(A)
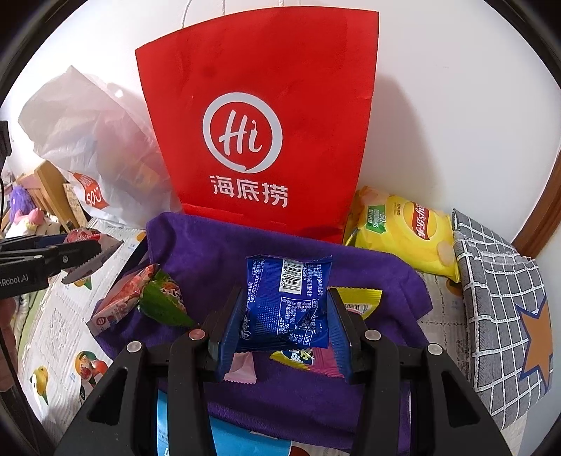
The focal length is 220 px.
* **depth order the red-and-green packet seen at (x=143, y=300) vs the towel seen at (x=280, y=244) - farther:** the towel
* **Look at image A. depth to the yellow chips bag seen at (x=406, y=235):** 0.247 metres
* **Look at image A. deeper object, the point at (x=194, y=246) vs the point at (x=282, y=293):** the point at (x=194, y=246)
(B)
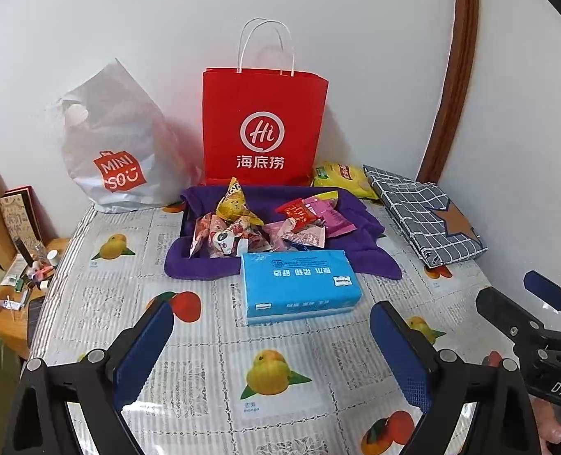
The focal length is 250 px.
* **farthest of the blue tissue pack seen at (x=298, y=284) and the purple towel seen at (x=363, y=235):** the purple towel
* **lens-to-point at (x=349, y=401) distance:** 0.245 metres
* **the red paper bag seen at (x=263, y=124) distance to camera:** 0.446 metres
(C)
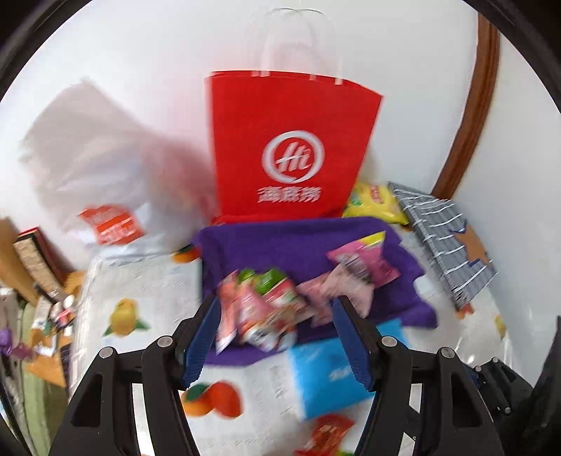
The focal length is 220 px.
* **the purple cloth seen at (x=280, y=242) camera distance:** 0.374 metres
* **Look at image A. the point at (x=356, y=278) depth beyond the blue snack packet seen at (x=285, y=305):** 0.135 metres
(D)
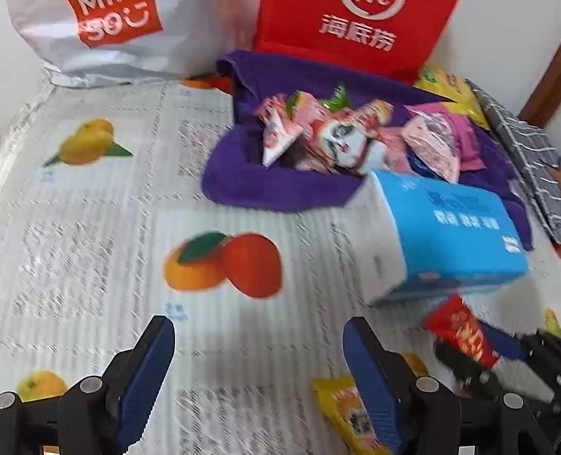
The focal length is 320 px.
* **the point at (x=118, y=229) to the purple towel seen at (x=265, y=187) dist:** 0.113 metres
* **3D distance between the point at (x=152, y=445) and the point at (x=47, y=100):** 0.372 metres
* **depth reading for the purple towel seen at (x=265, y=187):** 0.230 metres
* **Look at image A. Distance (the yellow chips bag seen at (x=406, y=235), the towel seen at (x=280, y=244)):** 0.164 metres
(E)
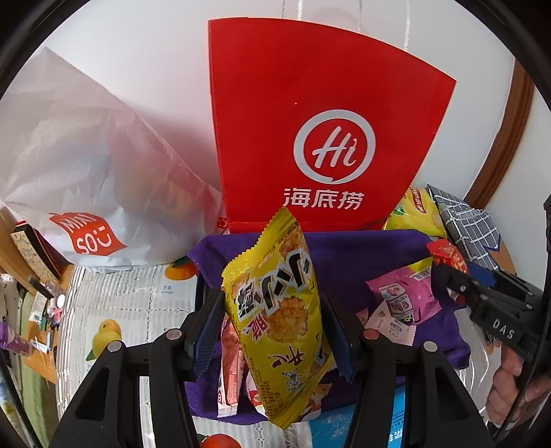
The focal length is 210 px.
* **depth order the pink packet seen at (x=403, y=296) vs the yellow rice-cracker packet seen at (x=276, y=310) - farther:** the pink packet
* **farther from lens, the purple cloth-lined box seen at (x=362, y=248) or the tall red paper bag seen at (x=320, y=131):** the purple cloth-lined box
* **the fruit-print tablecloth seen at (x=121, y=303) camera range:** 0.224 metres
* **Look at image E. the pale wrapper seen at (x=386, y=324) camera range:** 0.186 metres
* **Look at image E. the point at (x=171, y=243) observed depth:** 0.230 metres
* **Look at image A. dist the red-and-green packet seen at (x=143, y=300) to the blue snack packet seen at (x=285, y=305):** 0.162 metres
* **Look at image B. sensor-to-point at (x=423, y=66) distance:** 0.523 metres
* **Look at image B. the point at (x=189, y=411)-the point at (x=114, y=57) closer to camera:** the point at (x=189, y=411)
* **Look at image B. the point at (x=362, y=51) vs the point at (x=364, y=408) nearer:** the point at (x=364, y=408)
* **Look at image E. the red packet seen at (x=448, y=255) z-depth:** 0.147 metres
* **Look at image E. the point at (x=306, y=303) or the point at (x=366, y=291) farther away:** the point at (x=366, y=291)
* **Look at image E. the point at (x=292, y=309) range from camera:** 0.088 metres
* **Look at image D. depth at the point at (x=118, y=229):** 0.211 metres
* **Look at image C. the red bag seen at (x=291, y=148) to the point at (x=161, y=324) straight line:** 0.309 metres
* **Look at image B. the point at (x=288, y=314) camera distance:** 0.317 metres
